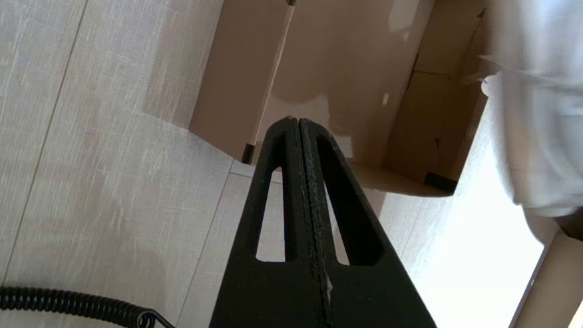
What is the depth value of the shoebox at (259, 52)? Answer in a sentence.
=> The estimated depth of the shoebox at (259, 52) from the camera is 366 millimetres.
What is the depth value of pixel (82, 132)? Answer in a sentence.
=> The estimated depth of pixel (82, 132) from the camera is 381 millimetres.
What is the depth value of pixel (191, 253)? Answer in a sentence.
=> The estimated depth of pixel (191, 253) from the camera is 491 millimetres.
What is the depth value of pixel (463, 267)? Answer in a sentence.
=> The estimated depth of pixel (463, 267) from the camera is 892 millimetres.
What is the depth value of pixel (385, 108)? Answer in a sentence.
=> The estimated depth of pixel (385, 108) from the camera is 609 millimetres.
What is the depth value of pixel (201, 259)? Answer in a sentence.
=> The estimated depth of pixel (201, 259) from the camera is 503 millimetres.
